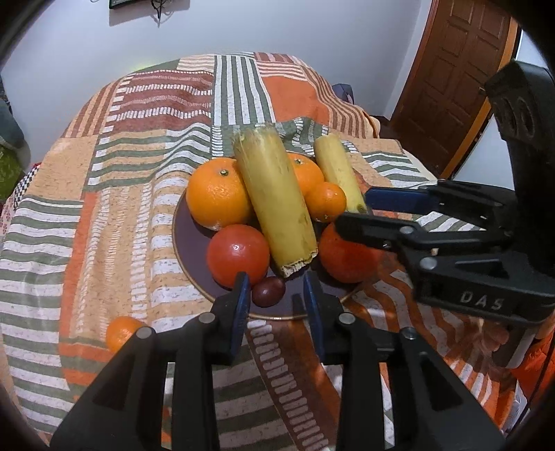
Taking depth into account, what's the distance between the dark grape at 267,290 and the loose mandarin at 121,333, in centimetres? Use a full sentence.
The distance separating the dark grape at 267,290 and the loose mandarin at 121,333 is roughly 11.5 cm.
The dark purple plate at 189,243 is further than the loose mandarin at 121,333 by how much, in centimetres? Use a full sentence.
Relative to the loose mandarin at 121,333, the dark purple plate at 189,243 is further back by 6.6 cm.
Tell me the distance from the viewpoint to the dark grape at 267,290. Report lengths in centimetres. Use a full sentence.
From the viewpoint of this photo, the dark grape at 267,290 is 14.4 cm away.
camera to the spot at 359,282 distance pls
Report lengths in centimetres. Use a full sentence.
From where the picture was taken, the spot at 359,282 is about 15.8 cm away.
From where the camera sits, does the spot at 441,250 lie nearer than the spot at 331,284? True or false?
true
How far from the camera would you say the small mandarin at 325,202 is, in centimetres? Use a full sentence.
The small mandarin at 325,202 has a depth from the camera of 16.0 cm.
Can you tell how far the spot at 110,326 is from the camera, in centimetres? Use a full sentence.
In camera coordinates, the spot at 110,326 has a depth of 10.7 cm.
